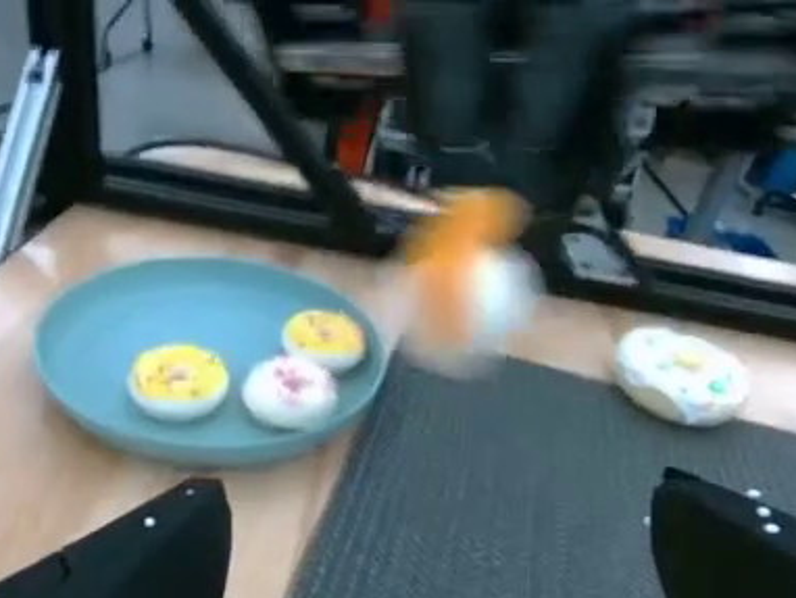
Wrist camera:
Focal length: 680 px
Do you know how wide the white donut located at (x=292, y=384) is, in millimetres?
That'd be about 47 millimetres.

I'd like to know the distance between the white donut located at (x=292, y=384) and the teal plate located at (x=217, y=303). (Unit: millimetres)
The distance is about 110 millimetres.

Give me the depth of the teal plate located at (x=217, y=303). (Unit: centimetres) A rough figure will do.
Its depth is about 42 centimetres.

